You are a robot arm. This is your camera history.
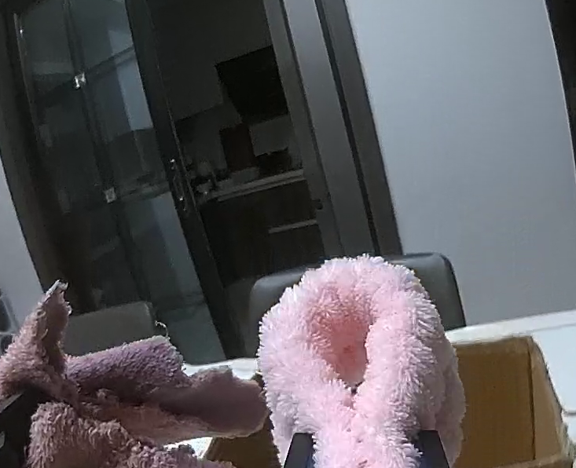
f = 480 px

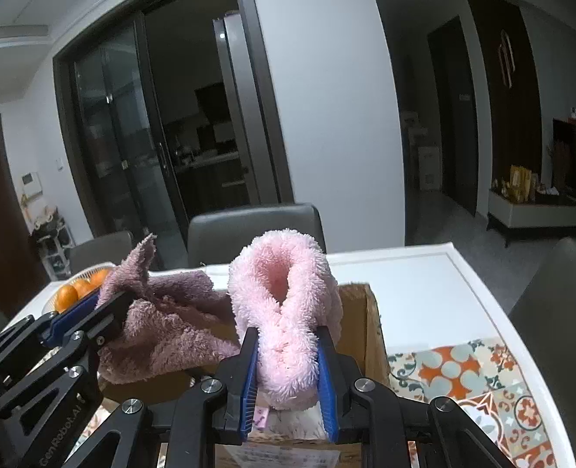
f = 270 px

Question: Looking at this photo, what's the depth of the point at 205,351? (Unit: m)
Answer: Roughly 0.13 m

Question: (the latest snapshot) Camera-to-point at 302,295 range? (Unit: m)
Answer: Roughly 0.11 m

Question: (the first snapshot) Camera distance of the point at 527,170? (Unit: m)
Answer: Roughly 1.33 m

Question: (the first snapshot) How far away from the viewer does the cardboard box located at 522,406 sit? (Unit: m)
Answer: Roughly 0.34 m

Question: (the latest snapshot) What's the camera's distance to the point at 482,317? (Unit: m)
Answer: Roughly 0.33 m

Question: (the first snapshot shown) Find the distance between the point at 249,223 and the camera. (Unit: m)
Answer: Roughly 3.75 m

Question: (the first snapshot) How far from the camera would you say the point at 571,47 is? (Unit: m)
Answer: Roughly 3.03 m

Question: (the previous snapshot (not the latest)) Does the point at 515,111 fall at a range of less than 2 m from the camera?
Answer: Yes

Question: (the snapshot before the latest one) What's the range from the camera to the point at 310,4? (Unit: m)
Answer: Roughly 1.53 m

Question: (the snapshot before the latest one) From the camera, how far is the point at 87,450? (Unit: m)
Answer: Roughly 0.12 m

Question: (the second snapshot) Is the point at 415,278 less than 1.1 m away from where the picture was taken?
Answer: Yes

